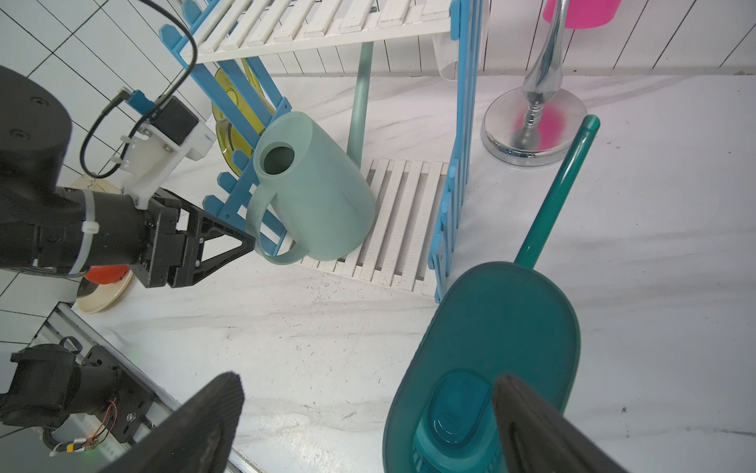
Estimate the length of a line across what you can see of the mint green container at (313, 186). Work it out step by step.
Physical span ≈ 17.4 cm
Edges: (306, 255), (320, 127)
Apparent span = √((320 − 306)² + (255 − 127)²) = 129 px
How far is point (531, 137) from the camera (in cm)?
41.2
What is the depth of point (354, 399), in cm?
34.7
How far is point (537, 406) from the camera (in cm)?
7.7
